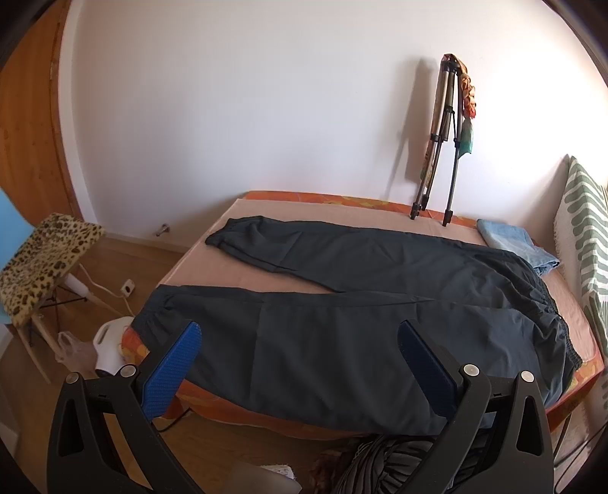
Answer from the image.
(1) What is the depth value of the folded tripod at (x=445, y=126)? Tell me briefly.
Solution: About 16.3 in.
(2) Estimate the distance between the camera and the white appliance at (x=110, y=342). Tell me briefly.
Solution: Maybe 14.6 in.
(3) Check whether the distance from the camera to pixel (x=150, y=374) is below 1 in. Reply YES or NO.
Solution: NO
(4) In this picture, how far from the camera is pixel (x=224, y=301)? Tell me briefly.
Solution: 13.4 in, roughly.
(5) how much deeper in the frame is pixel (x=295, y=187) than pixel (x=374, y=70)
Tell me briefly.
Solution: Around 10.1 in deeper.
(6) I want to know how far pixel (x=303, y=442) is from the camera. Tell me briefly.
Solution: Pixel (x=303, y=442) sits about 16.4 in away.
